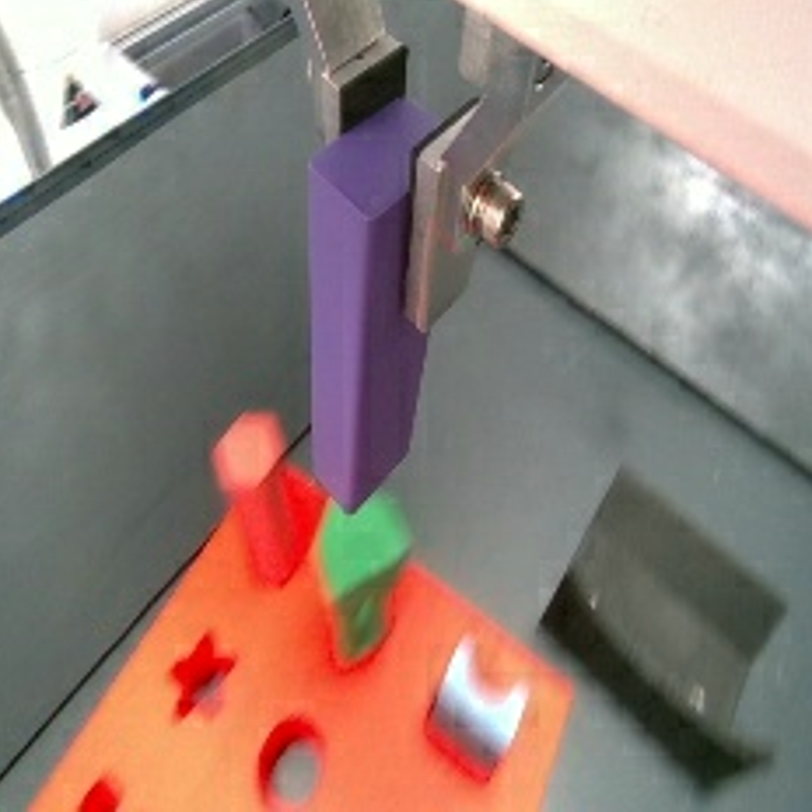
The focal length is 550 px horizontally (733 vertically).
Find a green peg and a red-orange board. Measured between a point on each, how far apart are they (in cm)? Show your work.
Green peg: pixel (362, 582), depth: about 25.1 cm
Red-orange board: pixel (152, 729), depth: about 31.3 cm
Gap in the image plane: about 14.6 cm
Depth gap = 31.3 - 25.1 = 6.2 cm
Straight-line distance = sqrt(gap in the image plane^2 + depth gap^2) = sqrt(14.6^2 + 6.2^2) = 15.9 cm
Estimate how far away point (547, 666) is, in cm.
37.7
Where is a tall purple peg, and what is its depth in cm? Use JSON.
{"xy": [362, 323], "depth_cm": 14.3}
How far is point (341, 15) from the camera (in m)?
0.133
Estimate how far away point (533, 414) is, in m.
0.475
